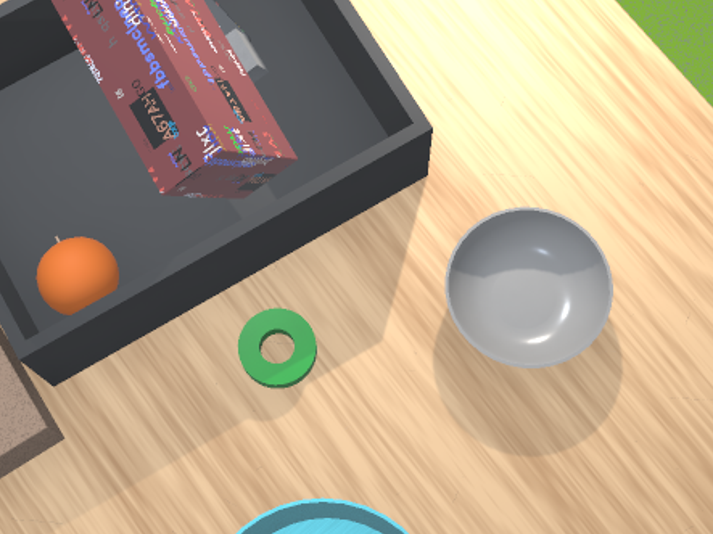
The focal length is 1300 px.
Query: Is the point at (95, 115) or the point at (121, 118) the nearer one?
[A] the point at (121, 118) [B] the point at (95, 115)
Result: A
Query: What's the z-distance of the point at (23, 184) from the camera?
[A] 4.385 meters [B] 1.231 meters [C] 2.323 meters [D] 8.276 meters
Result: B
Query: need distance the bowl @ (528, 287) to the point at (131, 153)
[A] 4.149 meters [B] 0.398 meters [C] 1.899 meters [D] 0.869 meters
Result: B
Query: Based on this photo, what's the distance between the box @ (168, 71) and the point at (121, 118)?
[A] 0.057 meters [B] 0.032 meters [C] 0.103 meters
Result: A
